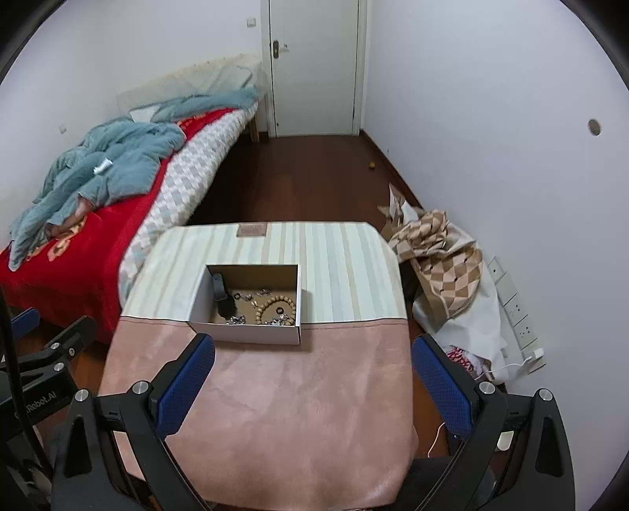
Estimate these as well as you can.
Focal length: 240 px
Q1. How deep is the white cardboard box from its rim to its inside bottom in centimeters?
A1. 6.9 centimetres

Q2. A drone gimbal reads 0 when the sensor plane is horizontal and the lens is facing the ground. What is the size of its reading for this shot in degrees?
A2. 43 degrees

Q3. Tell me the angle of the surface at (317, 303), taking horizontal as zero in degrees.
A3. 0 degrees

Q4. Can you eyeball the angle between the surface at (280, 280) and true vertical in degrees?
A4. 4 degrees

